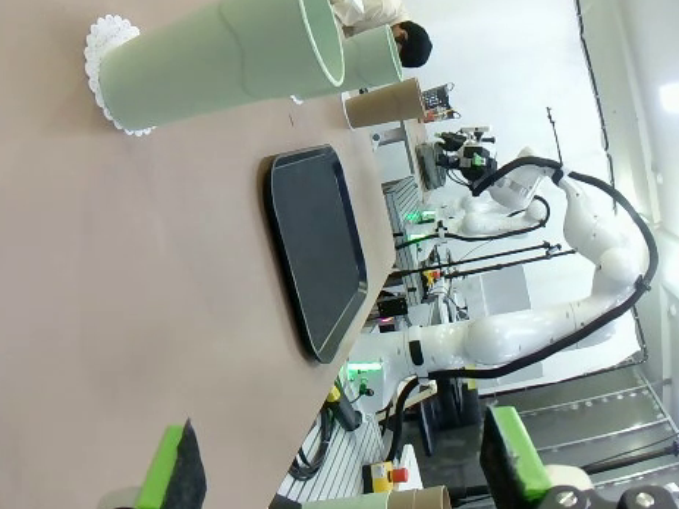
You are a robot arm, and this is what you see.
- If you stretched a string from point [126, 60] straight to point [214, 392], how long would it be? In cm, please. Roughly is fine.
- About 26 cm.
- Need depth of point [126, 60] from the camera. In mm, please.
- Roughly 321 mm from the viewpoint.
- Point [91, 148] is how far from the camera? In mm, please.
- It's roughly 318 mm from the lens.
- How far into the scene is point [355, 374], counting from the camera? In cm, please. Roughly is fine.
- Somewhere near 116 cm.
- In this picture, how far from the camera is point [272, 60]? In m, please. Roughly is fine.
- Looks like 0.29 m.
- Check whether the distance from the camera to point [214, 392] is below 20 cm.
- nope
